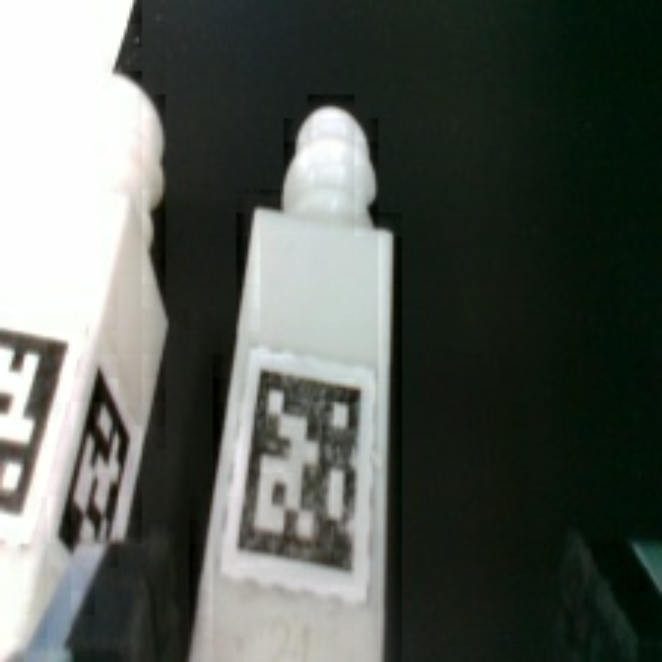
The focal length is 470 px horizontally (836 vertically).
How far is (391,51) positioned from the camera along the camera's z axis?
164 millimetres

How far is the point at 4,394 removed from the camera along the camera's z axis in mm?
84

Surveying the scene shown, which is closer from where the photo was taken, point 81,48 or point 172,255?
point 172,255

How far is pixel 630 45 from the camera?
17.1 centimetres

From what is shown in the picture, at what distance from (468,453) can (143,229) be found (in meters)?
0.086

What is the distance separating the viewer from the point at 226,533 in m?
0.078

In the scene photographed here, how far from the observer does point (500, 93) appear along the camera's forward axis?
15.9cm

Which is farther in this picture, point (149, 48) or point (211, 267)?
point (149, 48)

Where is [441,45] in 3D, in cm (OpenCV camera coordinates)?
(3.8, -5.6, 16.6)

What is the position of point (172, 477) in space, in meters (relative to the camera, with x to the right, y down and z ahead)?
(-0.039, 0.020, 0.112)

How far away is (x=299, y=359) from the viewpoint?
0.292 feet

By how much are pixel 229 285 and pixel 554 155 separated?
4.15 inches

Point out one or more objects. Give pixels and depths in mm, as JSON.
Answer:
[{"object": "leg", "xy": [320, 356], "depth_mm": 90}]

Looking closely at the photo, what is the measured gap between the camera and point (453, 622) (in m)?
0.105

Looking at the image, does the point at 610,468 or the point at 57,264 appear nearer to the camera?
the point at 57,264

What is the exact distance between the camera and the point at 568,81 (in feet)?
0.534
